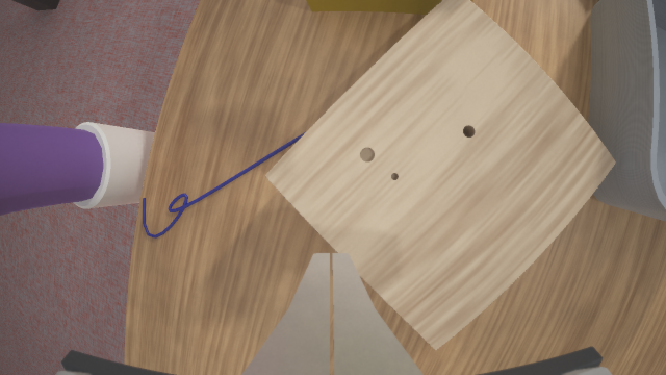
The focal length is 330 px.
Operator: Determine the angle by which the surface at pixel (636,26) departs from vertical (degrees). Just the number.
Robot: 0
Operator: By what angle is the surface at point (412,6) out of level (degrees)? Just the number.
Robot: 90
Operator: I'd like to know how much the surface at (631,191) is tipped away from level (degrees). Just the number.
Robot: 90
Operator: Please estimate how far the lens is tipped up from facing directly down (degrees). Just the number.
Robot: 10
